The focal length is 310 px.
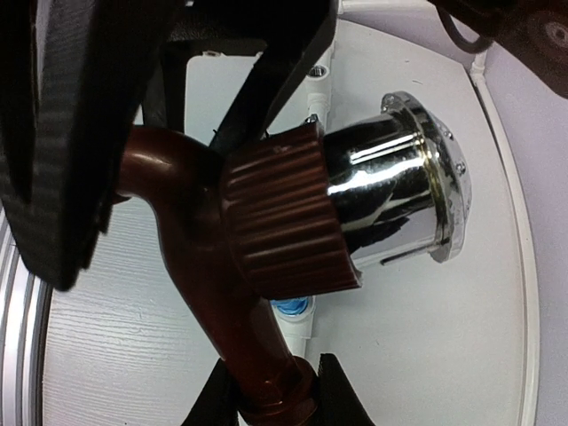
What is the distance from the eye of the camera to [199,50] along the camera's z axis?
9.0cm

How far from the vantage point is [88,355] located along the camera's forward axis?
25.3 cm

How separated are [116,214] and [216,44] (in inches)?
11.38

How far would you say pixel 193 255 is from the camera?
2.51 inches

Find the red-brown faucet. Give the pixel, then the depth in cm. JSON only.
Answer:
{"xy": [275, 213], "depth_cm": 5.6}

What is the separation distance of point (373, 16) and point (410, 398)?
710mm

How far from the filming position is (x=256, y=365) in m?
0.073

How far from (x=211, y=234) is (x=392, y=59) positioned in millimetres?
624

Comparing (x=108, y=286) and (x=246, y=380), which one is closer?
(x=246, y=380)

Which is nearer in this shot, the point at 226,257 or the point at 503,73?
the point at 226,257

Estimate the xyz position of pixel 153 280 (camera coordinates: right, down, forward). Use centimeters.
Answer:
(-13.1, 7.1, 29.9)

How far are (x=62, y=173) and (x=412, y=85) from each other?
614mm

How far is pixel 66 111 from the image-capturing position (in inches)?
1.15

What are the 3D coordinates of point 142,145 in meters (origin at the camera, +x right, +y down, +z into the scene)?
(-0.029, -0.015, 0.061)

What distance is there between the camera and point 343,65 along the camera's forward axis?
1.611 feet

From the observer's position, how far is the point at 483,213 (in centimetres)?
43.2

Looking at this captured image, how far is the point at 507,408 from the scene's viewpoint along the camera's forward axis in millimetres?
310

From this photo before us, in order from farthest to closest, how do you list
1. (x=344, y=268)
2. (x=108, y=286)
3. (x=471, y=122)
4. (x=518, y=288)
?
(x=471, y=122), (x=518, y=288), (x=108, y=286), (x=344, y=268)
